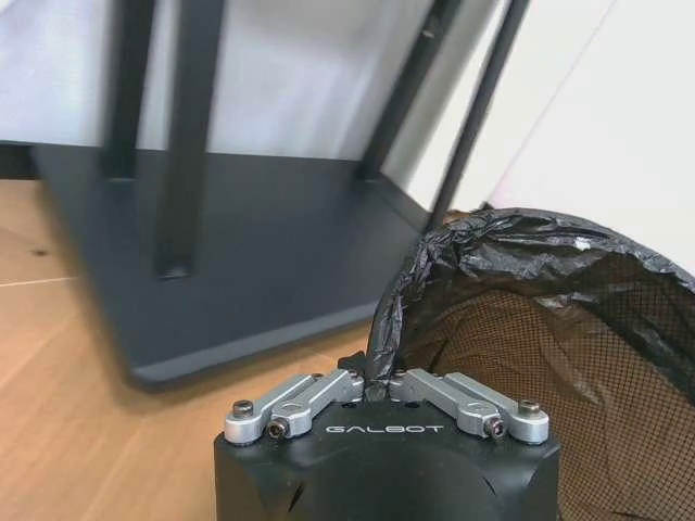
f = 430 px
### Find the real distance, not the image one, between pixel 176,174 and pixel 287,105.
469 mm.

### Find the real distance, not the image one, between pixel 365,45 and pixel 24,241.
686 mm.

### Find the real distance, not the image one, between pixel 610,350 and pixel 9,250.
663 mm.

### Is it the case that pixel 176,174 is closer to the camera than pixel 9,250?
Yes.

